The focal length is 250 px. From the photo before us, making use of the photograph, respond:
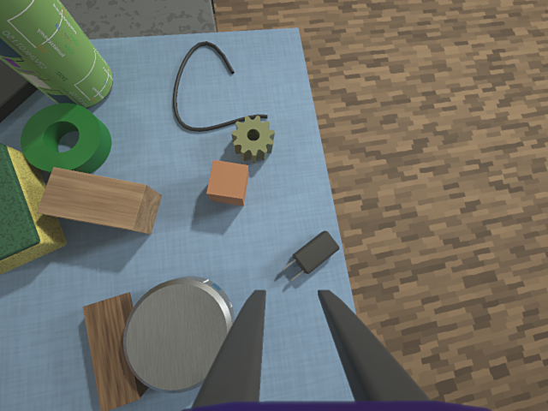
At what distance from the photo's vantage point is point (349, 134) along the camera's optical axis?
966mm

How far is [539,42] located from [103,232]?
1.803 metres

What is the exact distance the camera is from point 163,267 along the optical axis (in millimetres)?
240

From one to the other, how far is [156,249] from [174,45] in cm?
23.0

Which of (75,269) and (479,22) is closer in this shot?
(75,269)

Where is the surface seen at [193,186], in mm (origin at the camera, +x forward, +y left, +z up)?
(258, 82, 20)

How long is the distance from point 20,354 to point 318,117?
96.7cm

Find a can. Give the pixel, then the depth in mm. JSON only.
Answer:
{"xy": [177, 333], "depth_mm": 198}

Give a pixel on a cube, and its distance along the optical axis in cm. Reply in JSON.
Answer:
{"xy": [228, 182], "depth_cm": 22.8}

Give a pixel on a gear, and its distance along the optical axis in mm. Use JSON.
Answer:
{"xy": [253, 134], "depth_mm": 262}

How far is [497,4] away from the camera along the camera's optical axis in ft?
3.812

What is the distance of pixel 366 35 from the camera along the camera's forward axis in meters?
1.066

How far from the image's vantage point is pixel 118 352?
0.205m

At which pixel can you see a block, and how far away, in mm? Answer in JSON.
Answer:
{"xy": [110, 352], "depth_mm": 204}

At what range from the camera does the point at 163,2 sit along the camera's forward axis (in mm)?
299

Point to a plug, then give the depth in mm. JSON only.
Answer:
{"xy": [314, 253], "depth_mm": 236}

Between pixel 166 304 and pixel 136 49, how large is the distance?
0.276 m

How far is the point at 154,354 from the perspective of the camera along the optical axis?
194 millimetres

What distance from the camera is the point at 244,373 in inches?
2.94

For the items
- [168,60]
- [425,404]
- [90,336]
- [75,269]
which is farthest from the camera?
[168,60]

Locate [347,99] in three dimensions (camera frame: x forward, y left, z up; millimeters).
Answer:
(996, -290, 418)

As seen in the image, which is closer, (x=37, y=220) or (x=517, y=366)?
(x=37, y=220)
